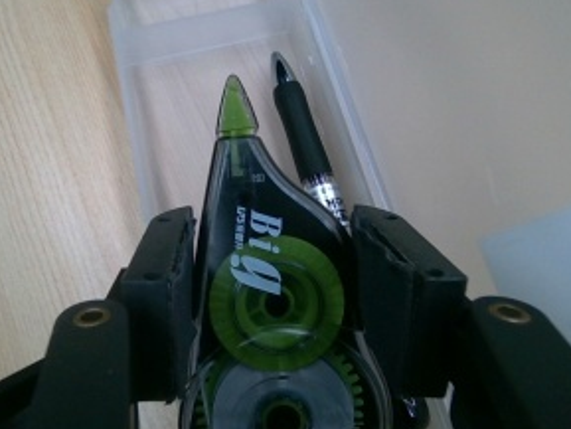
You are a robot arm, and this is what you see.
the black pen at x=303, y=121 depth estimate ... 6.2in.
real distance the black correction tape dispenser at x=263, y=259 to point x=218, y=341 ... 0.8in.
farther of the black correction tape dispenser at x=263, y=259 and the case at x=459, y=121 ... The case.
